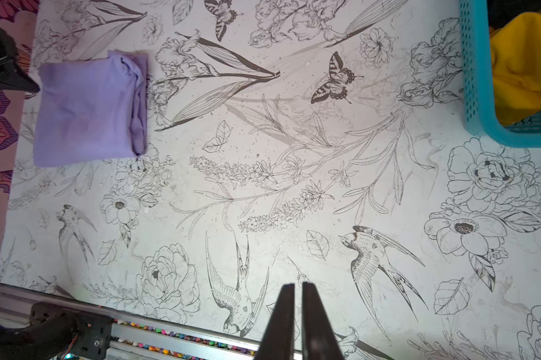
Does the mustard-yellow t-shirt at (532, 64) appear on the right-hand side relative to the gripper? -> Yes
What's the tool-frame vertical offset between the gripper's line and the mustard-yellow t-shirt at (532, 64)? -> Jog 8.4 centimetres up.
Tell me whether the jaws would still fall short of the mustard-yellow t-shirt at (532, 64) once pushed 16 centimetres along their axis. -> Yes
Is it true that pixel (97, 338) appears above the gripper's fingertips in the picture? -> No.
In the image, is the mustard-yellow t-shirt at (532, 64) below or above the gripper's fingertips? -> The mustard-yellow t-shirt at (532, 64) appears above the gripper's fingertips in the image.
